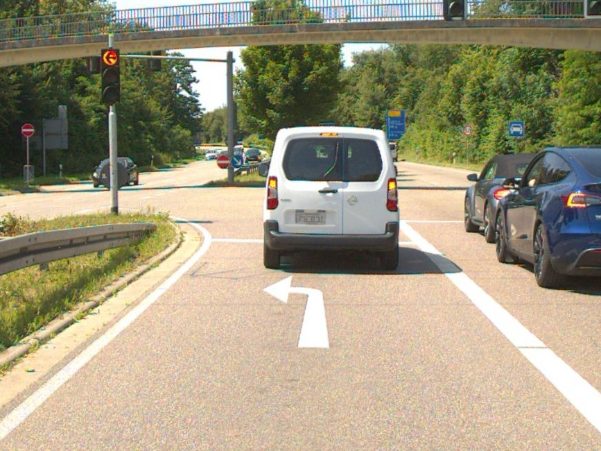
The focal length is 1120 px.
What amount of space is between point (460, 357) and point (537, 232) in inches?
200

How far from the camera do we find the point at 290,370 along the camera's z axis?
801 cm

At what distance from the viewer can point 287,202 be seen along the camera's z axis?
14.3 meters

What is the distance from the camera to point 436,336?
9.52m

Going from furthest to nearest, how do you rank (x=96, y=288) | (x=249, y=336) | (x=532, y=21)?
(x=532, y=21) → (x=96, y=288) → (x=249, y=336)

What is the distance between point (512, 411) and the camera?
6.91 meters

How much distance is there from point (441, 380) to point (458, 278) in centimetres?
618

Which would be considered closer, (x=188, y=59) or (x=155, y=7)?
(x=155, y=7)

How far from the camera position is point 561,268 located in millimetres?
12627

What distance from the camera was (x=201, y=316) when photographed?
409 inches

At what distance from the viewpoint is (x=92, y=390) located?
715 centimetres

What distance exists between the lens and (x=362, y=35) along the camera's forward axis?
44.9 m

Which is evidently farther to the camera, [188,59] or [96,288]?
[188,59]

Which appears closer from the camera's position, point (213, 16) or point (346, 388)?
point (346, 388)

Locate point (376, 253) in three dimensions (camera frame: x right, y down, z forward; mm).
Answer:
(988, 351, 14770)

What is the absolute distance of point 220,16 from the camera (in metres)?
46.0

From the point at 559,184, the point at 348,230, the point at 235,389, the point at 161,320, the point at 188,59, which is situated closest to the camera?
the point at 235,389

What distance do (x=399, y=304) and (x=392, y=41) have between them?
34.6m

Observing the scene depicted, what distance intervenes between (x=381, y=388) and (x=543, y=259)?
637cm

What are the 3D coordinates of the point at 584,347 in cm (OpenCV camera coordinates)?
(226, 92, 902)

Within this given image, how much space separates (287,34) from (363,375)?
39.1 metres

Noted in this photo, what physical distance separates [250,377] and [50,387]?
135 cm

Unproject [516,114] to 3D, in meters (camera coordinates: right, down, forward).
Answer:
(12.54, -6.14, 65.21)
